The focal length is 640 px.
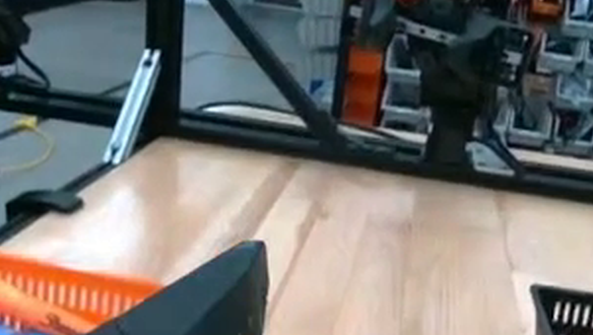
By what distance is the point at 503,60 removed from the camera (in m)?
0.56

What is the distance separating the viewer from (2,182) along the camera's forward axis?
2.71 metres

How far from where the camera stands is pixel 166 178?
0.69 m

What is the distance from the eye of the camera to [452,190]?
2.403ft

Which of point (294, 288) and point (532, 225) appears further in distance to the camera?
point (532, 225)

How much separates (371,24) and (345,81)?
2276mm

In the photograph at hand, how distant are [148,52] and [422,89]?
1.084 ft

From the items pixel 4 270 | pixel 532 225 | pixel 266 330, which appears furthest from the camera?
pixel 532 225

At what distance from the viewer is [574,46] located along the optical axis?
2.16m

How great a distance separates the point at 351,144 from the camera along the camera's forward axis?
0.78 metres

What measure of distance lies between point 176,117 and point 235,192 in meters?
0.19

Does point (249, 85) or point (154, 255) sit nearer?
point (154, 255)

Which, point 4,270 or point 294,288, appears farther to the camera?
point 294,288

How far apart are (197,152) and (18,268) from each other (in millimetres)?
386

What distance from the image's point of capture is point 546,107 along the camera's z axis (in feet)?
7.47

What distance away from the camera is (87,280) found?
1.301 ft

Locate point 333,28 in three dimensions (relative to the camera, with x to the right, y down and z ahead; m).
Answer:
(0.172, -0.614, 2.802)

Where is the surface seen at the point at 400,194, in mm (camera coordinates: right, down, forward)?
(118, 30, 705)

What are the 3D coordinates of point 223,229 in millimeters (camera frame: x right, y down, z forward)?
(-65, 57, 596)

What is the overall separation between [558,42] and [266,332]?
2.06m

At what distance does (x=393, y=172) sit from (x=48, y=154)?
8.431ft

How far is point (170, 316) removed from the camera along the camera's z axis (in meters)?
0.08

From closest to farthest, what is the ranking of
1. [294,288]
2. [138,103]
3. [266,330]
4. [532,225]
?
[266,330] → [294,288] → [532,225] → [138,103]
